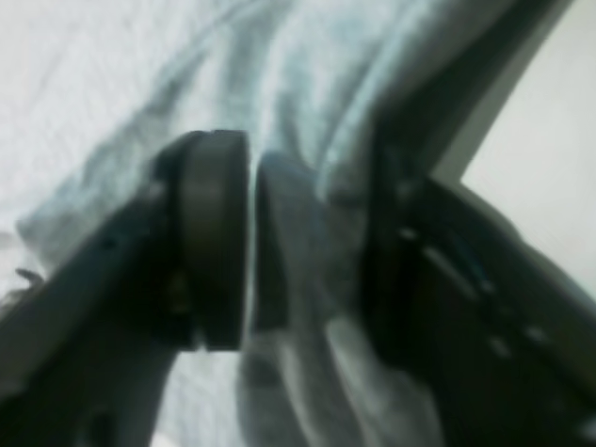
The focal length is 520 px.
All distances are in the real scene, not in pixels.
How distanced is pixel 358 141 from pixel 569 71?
1.75 inches

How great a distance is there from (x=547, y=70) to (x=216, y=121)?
0.084 metres

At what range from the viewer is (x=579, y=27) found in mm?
97

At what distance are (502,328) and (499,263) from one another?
0.034ft

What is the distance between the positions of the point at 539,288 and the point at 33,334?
6.4 cm

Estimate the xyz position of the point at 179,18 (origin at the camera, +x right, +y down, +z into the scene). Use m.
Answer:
(-0.039, -0.069, 0.172)

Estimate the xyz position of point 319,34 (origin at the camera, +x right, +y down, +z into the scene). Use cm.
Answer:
(0.5, -4.7, 12.4)

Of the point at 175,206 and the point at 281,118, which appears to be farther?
the point at 281,118

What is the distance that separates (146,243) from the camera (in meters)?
0.083

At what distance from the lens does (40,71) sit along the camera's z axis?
0.237 metres

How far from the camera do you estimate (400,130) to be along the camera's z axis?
109mm

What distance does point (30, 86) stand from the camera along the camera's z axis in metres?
0.241

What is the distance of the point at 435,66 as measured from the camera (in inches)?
4.25

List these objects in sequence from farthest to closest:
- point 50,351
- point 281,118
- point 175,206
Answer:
point 281,118 → point 175,206 → point 50,351

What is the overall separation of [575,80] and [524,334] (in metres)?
0.060

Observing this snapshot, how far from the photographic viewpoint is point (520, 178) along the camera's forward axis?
0.100 meters

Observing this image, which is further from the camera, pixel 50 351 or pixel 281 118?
pixel 281 118

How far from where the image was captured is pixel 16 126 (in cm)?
24.3

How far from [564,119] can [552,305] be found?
0.159 ft

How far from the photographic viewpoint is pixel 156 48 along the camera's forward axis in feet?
0.585

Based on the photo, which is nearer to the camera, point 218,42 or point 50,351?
point 50,351

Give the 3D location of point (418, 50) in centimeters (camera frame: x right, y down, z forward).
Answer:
(2.6, -3.7, 10.8)

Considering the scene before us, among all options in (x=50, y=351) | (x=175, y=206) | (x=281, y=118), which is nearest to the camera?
(x=50, y=351)
